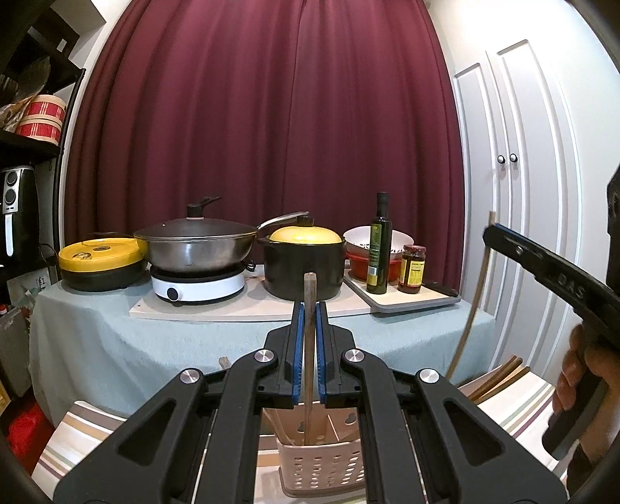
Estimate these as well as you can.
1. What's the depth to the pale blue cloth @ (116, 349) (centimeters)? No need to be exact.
Roughly 34 cm
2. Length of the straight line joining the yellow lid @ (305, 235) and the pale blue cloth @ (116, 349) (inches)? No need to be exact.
Roughly 20 in
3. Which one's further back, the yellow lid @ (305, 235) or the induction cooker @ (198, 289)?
The yellow lid
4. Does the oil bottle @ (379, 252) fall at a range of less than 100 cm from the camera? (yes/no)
Yes
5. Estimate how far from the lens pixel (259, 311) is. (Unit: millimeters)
Roughly 517 mm
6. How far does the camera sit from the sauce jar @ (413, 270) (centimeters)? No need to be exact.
Roughly 60 cm
